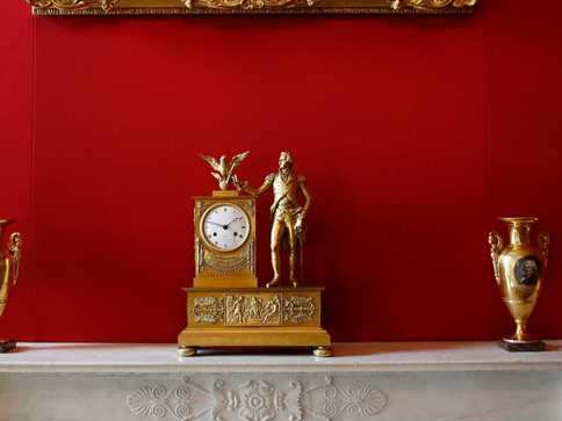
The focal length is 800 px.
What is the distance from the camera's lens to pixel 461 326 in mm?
3551

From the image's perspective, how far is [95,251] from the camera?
11.4 ft

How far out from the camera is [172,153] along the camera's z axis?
352 centimetres

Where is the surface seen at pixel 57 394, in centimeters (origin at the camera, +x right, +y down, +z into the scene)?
(-87, 72, 313)

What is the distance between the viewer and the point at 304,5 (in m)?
3.49

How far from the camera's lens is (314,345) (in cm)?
313

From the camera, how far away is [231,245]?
320 centimetres

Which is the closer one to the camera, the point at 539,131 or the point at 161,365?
the point at 161,365

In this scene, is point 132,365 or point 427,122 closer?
point 132,365

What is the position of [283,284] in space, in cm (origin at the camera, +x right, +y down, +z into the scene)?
(1, 32, 347)

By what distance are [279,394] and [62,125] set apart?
1.50 meters

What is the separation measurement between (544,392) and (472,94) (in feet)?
4.27

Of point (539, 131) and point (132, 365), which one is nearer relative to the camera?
point (132, 365)

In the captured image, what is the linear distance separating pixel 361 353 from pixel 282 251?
0.56 metres

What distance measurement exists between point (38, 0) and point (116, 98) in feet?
1.77

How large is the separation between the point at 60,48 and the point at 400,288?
1.85m

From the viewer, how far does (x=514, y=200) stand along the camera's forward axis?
3566 millimetres

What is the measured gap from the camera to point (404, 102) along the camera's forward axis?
11.7 feet

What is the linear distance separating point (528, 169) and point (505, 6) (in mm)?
744

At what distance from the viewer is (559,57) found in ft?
11.8

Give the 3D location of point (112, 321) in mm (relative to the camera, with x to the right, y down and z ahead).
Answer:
(-738, 486, 3486)
